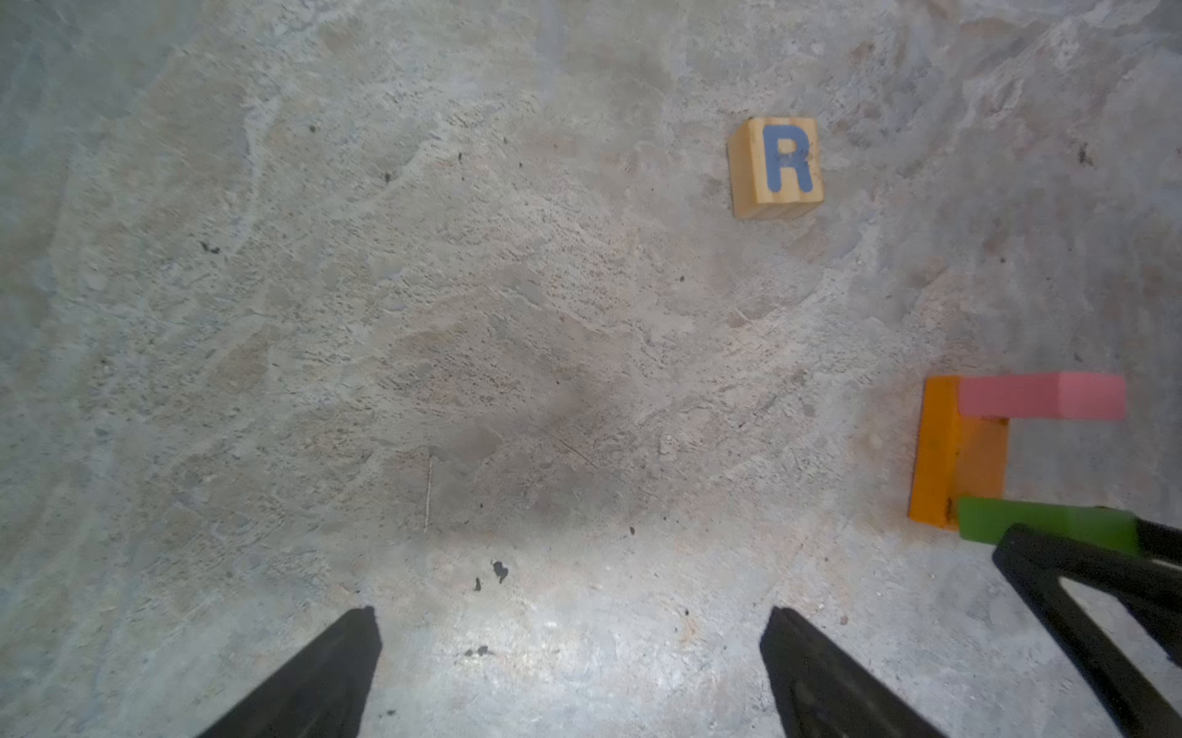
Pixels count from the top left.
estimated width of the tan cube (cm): 3.2
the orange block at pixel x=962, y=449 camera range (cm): 16.5
